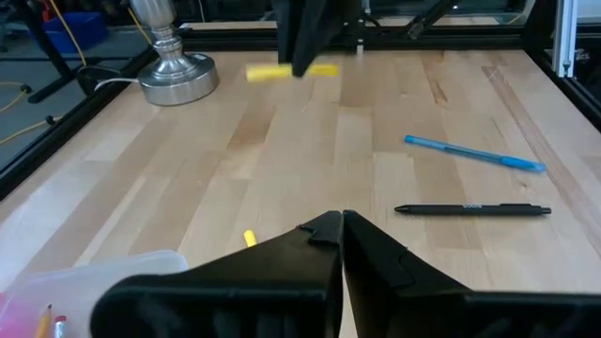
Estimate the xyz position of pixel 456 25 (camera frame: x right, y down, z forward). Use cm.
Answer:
(30.9, -29.4, 60.6)

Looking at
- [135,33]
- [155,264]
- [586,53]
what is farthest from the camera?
[135,33]

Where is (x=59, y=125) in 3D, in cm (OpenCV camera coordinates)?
(-35.2, -6.7, 43.5)

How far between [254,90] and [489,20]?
0.537m

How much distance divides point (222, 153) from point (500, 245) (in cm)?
32.0

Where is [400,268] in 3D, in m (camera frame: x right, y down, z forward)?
(0.021, 0.021, 0.065)

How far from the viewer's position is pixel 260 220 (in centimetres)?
31.0

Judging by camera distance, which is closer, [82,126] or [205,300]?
[205,300]

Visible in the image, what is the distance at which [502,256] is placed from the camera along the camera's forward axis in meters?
0.265

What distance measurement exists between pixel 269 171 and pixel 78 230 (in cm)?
21.0

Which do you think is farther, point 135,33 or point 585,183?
point 135,33

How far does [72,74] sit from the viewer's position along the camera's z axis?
2.653 meters

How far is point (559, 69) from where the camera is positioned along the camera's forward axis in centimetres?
48.4

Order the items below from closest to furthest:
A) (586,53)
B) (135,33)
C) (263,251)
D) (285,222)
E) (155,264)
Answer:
(263,251), (155,264), (285,222), (586,53), (135,33)

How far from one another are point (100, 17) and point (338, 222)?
4111mm

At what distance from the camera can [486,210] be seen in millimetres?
296

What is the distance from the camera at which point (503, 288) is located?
24.5 cm

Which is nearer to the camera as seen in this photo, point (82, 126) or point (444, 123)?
point (444, 123)

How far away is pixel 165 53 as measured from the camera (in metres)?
0.482

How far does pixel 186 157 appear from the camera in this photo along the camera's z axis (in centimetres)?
39.1

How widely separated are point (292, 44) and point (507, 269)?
264 mm

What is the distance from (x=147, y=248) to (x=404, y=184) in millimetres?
272

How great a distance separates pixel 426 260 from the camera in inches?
10.52
